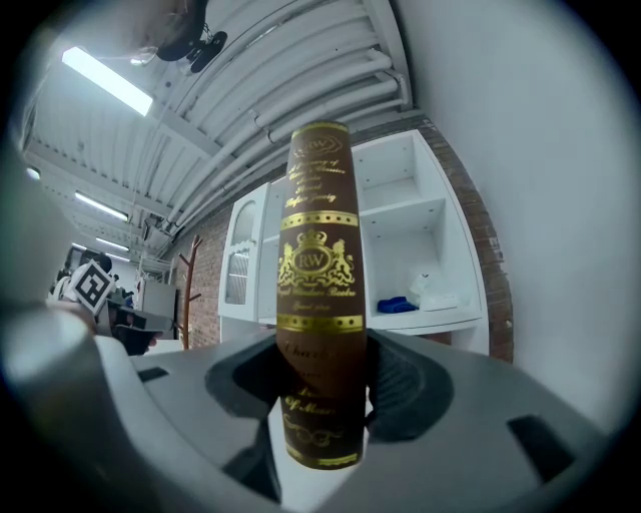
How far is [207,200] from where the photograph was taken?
159.8 centimetres

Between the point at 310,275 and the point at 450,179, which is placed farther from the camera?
the point at 450,179

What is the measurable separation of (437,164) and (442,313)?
1.414 ft

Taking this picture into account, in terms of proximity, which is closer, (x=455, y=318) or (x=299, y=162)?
(x=299, y=162)

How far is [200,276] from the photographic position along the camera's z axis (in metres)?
1.479

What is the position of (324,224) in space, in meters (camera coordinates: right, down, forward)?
(-0.001, -0.018, 0.090)

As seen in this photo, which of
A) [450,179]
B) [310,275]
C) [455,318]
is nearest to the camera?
[310,275]

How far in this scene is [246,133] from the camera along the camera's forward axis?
912 millimetres

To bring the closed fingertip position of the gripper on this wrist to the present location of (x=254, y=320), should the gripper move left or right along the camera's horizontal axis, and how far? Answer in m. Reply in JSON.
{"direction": "left", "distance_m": 0.252}

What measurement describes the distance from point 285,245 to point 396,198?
27.95 inches

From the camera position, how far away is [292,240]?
9.2 cm

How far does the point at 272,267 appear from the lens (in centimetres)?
64.4

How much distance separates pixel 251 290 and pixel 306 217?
54.7 centimetres

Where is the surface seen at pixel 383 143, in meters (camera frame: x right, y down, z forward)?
(0.225, -0.432, 0.488)

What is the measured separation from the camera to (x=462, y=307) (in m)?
0.274

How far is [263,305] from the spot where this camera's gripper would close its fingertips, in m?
0.530

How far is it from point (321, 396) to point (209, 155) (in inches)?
76.60

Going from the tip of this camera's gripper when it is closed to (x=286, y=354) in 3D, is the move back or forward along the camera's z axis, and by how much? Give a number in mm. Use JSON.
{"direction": "back", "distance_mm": 27}

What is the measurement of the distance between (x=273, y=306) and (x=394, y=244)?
0.567 m

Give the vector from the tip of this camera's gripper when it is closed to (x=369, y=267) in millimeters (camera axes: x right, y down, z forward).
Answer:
(138, -18, 330)

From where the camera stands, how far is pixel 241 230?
0.706m

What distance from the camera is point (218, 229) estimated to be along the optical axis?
1528 millimetres

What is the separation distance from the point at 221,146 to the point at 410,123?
1.846 m

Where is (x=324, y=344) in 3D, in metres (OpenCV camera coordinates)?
(0.000, 0.049, 0.076)

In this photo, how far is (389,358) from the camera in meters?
0.070

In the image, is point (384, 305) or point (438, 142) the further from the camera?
point (438, 142)

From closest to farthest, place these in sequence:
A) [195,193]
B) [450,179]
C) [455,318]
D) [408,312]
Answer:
[455,318] < [408,312] < [450,179] < [195,193]
